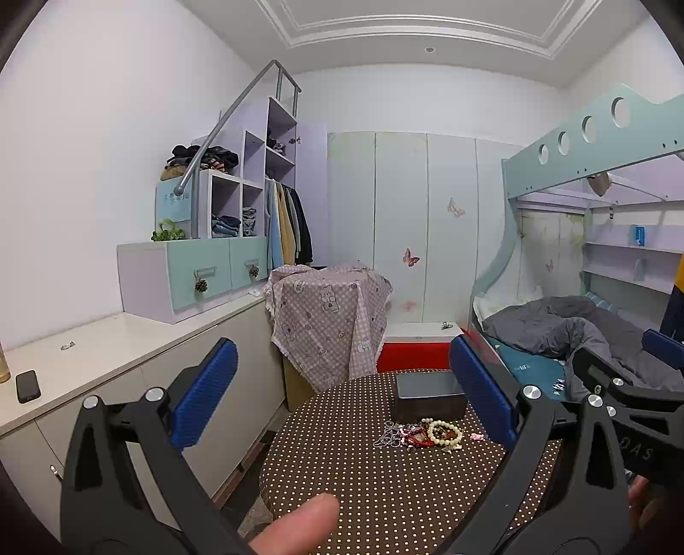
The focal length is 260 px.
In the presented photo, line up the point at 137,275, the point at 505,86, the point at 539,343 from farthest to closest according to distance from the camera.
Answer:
the point at 505,86 > the point at 539,343 > the point at 137,275

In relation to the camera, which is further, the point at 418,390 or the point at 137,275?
the point at 137,275

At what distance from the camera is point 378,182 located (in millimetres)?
1858

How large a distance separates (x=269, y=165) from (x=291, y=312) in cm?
105.0

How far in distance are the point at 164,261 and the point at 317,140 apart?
1.47m

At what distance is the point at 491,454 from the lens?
0.30 meters

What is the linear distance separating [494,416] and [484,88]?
2.44m

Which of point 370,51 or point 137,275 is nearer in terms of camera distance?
point 137,275

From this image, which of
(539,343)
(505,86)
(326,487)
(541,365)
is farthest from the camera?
(505,86)

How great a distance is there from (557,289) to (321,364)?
192.8 cm

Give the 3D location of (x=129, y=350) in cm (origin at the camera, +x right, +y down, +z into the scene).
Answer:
(-59.2, 23.9, 52.2)

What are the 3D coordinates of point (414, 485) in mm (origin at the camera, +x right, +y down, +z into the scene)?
(104, 323, 274)

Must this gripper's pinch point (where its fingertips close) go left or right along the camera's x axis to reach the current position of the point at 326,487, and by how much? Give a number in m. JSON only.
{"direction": "left", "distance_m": 0.024}

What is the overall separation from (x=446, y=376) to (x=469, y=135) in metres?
1.88

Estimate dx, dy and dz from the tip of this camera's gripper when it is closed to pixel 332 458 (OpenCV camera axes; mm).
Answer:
(-18, 281, 213)

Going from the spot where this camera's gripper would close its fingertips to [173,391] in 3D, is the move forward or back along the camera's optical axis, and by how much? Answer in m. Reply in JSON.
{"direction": "back", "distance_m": 0.059}

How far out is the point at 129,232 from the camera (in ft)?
2.88

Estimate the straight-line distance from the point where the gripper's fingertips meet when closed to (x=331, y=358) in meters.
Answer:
1.21

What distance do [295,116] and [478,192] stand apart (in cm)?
154.2

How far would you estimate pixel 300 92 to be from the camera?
1.88 m

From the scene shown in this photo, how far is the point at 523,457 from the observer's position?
0.04 meters

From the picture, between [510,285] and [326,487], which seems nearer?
[326,487]

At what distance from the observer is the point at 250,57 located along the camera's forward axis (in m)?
1.53

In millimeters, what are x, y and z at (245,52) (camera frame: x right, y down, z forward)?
(-764, -1648, 1453)

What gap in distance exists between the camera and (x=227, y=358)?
10.3 centimetres

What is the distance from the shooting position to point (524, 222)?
167.1cm

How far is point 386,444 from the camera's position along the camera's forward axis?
373mm
